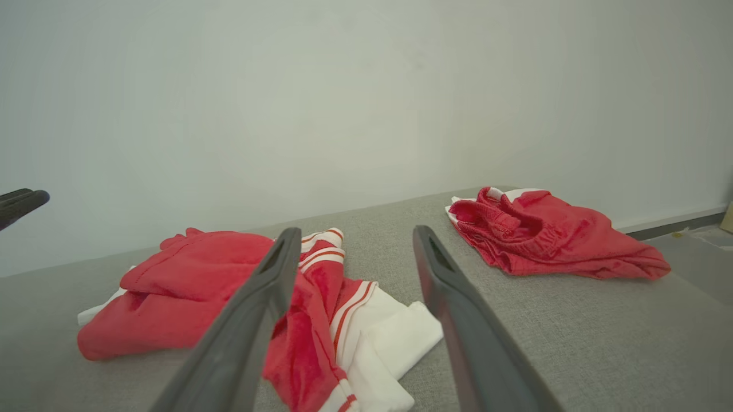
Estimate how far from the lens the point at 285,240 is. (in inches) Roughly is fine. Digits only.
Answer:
4
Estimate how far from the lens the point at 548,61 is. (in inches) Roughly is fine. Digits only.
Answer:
21
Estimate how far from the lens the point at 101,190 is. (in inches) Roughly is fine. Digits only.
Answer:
23
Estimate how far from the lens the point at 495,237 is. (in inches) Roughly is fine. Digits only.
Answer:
11
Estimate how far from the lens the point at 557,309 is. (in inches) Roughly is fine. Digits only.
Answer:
9
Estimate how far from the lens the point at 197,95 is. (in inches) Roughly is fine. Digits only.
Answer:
21
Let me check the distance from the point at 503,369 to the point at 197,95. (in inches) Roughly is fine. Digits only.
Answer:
25
